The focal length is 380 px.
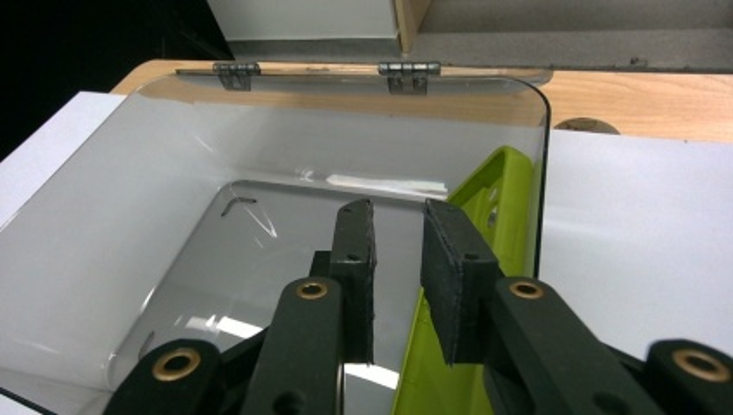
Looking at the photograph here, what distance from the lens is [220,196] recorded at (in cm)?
29.6

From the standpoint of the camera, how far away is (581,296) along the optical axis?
0.20 metres

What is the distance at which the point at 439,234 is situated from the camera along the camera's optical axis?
8.9 centimetres

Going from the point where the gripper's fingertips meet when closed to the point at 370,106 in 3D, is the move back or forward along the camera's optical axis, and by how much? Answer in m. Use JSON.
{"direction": "forward", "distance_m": 0.091}

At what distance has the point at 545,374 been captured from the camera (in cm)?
5.1

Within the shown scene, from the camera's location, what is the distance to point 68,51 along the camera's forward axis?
3.643 feet

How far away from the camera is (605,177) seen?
0.23 metres

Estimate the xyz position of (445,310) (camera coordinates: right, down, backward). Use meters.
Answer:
(0.018, 0.023, -0.084)

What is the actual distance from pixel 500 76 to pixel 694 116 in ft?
0.69

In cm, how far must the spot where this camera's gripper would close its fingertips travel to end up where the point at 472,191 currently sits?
10.5

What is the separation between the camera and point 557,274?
0.20 metres

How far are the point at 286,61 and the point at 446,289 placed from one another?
1.61 m

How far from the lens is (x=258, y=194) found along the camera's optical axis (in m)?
0.29

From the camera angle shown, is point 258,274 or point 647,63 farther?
point 647,63

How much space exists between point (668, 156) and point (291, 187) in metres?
0.25

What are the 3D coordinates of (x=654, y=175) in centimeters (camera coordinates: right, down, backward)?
(17.7, -1.9, -22.8)

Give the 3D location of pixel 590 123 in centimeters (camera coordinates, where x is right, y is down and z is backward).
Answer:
(17.4, -6.4, -28.8)

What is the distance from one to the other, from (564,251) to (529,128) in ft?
0.28

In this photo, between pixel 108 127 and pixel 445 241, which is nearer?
pixel 445 241

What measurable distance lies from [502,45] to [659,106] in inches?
48.29

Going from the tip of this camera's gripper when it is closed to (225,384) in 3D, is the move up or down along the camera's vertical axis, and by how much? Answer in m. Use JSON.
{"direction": "down", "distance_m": 0.022}

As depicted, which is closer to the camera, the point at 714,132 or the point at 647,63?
the point at 714,132

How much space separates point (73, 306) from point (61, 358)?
27mm

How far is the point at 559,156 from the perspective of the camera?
251 mm

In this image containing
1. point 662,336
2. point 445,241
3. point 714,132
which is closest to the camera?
point 445,241

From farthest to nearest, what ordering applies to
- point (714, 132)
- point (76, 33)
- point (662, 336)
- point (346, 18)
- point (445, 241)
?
point (346, 18), point (76, 33), point (714, 132), point (662, 336), point (445, 241)

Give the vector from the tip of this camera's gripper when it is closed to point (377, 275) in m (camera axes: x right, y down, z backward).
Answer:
(-0.001, 0.035, -0.115)
